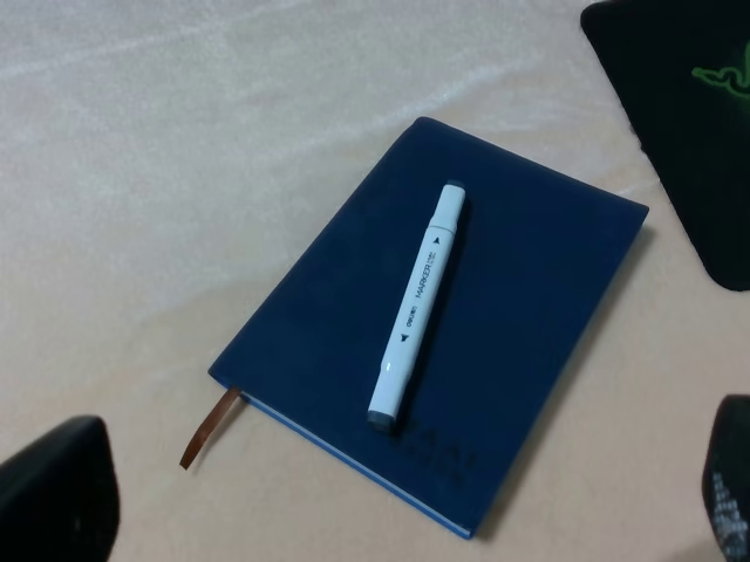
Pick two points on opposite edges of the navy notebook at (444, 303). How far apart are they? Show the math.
Real span ≈ 15.0 cm
Opposite edges: (325, 227), (558, 375)
Span in the image = √((558 - 325)² + (375 - 227)²) = 276 px
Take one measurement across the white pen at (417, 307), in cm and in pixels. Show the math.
Real span ≈ 1.6 cm
Opposite edges: (400, 302), (430, 312)
Span in the image = √((430 - 400)² + (312 - 302)²) = 32 px
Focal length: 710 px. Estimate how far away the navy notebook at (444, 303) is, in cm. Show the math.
Distance = focal length · real span / span in the image = 710 · 15.0 / 276 = 38.6 cm
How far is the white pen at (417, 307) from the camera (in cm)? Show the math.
Distance = focal length · real span / span in the image = 710 · 1.6 / 32 = 35.5 cm
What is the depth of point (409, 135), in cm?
43.7
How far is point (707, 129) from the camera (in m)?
0.441
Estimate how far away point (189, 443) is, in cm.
34.3
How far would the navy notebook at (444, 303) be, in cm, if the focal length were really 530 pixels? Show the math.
Distance = focal length · real span / span in the image = 530 · 15.0 / 276 = 28.8 cm
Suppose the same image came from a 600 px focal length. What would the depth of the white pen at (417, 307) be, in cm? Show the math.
Distance = focal length · real span / span in the image = 600 · 1.6 / 32 = 30.0 cm
